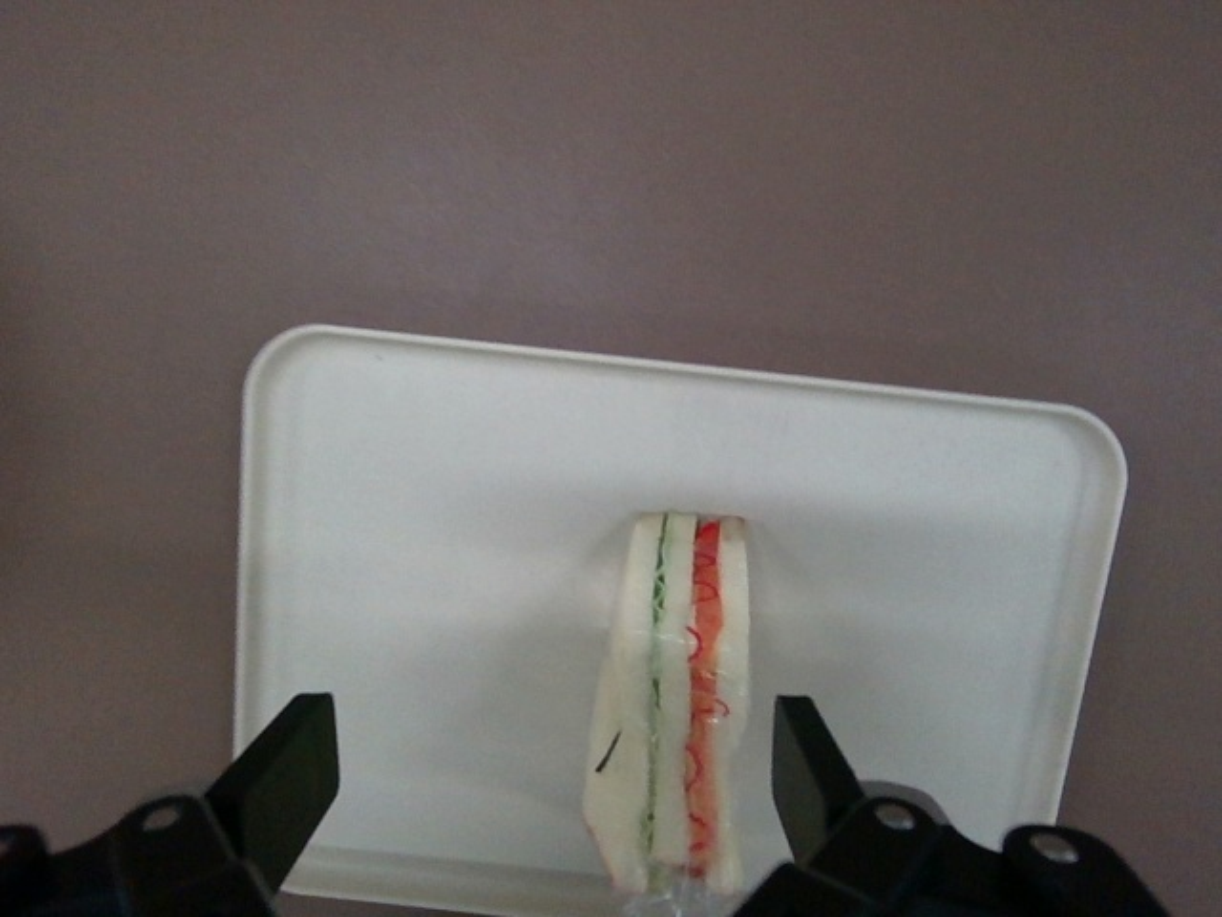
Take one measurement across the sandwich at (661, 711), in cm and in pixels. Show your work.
Real size ≈ 5.8 cm
Endpoints: (594, 708), (747, 715)
Size in pixels = sqrt((747 - 594)^2 + (715 - 708)^2) = 153 px
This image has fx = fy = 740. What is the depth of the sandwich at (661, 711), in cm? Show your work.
Distance = focal length * real size / size in pixels = 740 * 5.8 / 153 = 28.1 cm
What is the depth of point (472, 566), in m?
0.33
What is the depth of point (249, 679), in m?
0.34
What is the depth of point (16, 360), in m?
0.33
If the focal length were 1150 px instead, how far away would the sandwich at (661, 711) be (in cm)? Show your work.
Distance = focal length * real size / size in pixels = 1150 * 5.8 / 153 = 43.6 cm
